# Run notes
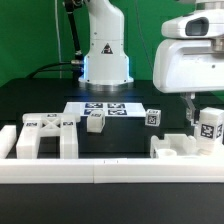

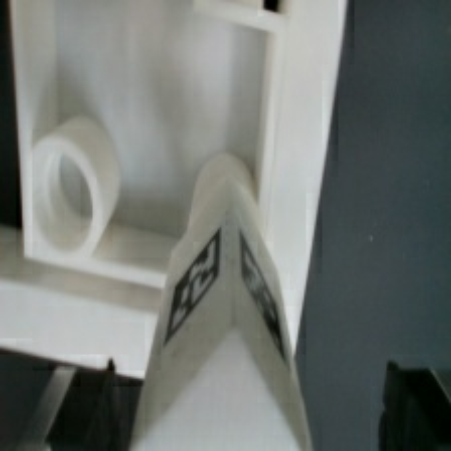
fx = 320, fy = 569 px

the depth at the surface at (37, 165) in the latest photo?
13.3 cm
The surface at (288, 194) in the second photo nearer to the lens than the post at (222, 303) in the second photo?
no
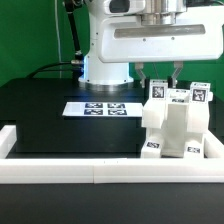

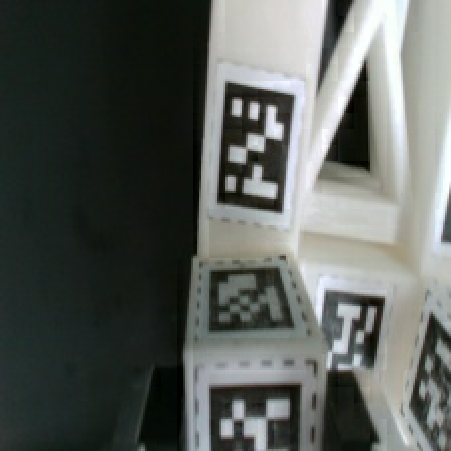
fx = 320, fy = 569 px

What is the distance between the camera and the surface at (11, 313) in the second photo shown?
14.3 cm
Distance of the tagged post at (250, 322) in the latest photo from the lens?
7.0 cm
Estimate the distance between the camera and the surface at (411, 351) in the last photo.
10.6 cm
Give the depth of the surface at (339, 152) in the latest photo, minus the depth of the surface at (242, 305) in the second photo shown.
11.5 cm
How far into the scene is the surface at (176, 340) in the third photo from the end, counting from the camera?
7.4 cm
